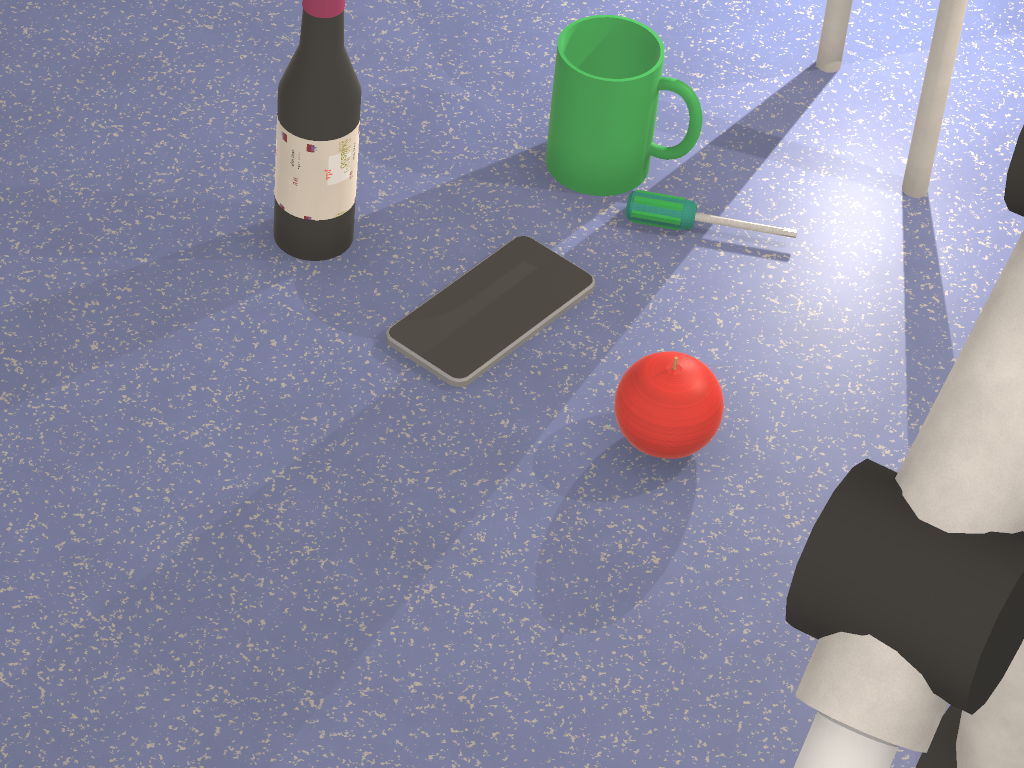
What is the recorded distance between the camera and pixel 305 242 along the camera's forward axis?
2.431 metres

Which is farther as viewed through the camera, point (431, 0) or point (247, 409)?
point (431, 0)

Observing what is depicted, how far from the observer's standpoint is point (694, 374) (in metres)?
2.284

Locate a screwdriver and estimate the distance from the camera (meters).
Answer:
(684,214), 2.482 meters

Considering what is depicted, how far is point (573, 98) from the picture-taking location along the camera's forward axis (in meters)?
2.467

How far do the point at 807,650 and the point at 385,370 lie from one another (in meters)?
0.381

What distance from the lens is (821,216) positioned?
252.3 cm

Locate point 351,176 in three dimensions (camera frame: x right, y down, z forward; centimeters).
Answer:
(-11.7, -15.1, 240.6)

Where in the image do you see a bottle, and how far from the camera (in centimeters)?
(317, 139), 236.2 centimeters

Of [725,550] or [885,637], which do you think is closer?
[885,637]

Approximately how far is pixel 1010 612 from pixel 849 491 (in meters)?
0.092

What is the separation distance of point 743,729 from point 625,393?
27.1 centimetres

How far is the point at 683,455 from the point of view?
2298mm

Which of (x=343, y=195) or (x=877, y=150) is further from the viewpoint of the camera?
(x=877, y=150)

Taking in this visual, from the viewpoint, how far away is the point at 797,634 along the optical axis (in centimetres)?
220.8

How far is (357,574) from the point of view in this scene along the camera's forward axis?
221.8 cm

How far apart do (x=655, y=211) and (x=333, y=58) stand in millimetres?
297

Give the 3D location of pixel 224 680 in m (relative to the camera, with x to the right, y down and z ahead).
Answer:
(-0.187, 0.193, 2.141)

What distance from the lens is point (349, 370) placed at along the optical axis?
236.1 centimetres
